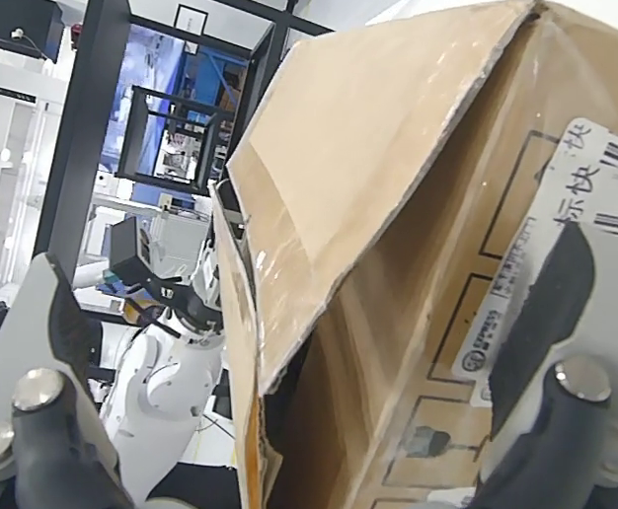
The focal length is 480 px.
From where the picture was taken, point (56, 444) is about 7.6 cm away.
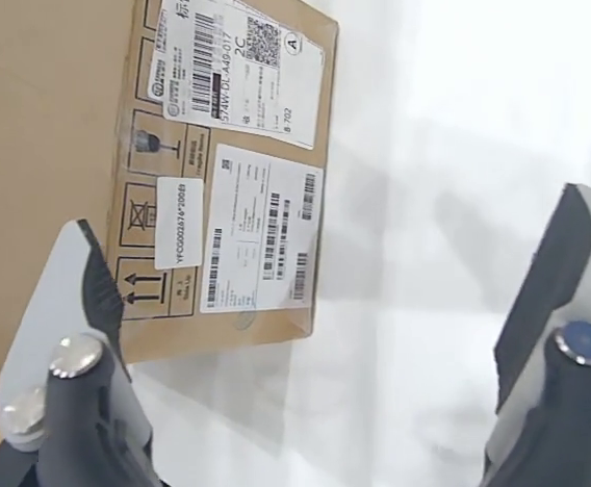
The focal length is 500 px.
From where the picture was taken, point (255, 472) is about 42.0 cm away.
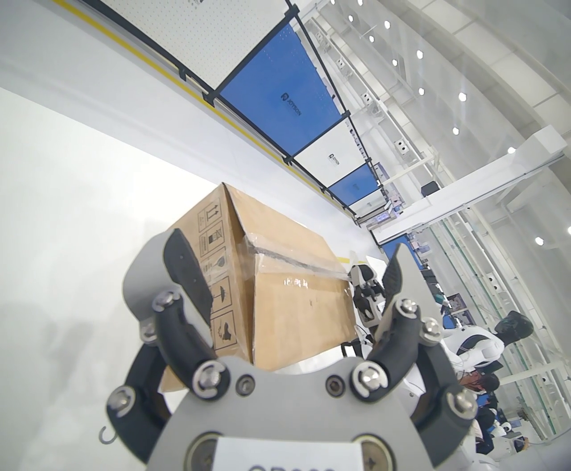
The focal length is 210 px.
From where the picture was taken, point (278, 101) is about 250.1 cm away.
